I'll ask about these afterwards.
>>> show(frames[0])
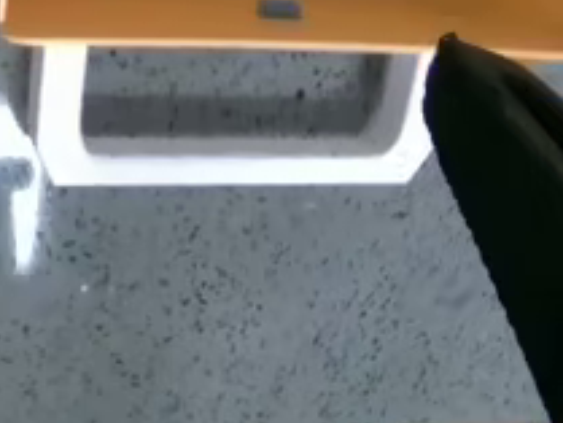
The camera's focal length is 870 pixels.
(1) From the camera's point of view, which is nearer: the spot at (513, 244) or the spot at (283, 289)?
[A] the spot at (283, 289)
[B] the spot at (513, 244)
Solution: B
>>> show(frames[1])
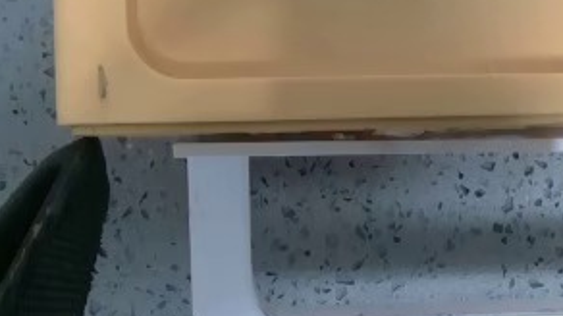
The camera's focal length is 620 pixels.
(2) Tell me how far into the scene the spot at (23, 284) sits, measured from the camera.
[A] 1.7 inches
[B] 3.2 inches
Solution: B
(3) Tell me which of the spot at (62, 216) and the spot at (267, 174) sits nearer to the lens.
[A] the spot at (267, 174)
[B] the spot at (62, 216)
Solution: B
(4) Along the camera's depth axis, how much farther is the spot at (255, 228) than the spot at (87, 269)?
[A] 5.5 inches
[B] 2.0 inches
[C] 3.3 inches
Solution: C
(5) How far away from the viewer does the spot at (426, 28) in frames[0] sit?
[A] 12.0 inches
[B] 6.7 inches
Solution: A
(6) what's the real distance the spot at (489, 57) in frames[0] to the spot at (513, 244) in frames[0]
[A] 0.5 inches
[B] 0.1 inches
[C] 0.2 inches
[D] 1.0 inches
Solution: D
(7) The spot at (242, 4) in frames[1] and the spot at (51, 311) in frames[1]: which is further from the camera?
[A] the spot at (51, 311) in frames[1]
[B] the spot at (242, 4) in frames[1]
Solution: B
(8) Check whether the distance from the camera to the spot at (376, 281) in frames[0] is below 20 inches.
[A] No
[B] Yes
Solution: B
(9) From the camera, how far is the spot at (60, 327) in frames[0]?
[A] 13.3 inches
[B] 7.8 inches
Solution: A
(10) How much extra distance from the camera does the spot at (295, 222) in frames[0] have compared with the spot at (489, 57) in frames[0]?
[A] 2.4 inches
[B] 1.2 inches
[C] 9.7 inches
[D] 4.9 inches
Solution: C
